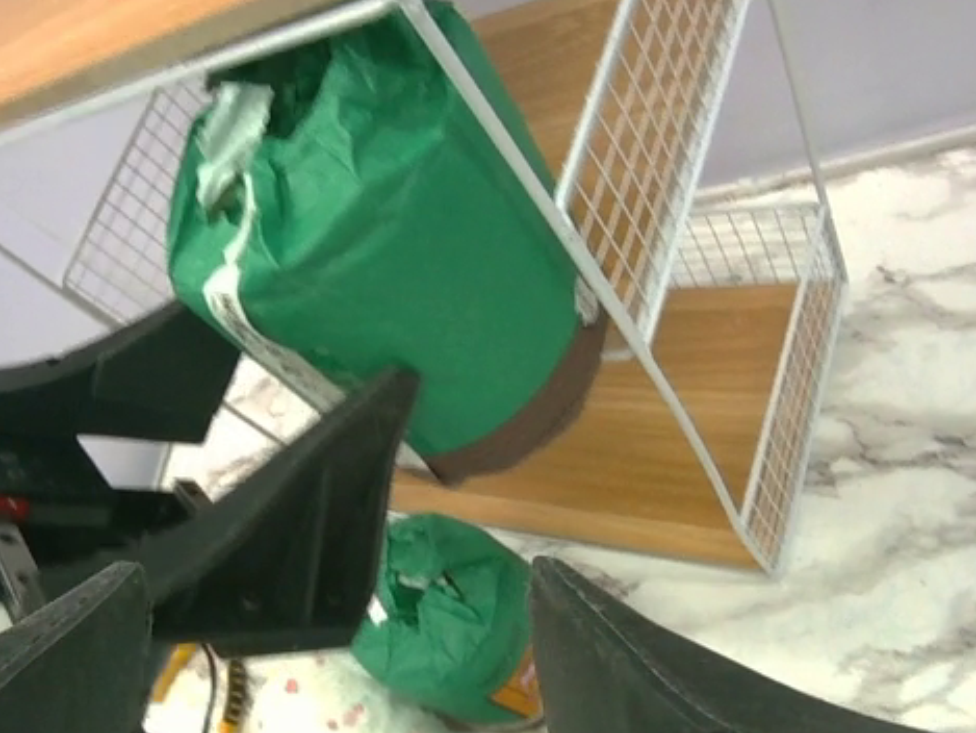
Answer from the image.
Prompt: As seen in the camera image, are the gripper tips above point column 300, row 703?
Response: Yep.

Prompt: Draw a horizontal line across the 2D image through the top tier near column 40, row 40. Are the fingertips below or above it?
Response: Below.

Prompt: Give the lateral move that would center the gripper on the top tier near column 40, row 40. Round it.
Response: 4 inches left.

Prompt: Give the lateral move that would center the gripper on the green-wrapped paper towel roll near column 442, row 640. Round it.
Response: 2 inches right.

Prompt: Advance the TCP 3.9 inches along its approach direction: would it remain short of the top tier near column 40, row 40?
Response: Yep.

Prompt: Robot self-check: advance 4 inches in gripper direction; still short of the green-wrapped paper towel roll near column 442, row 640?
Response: Yep.

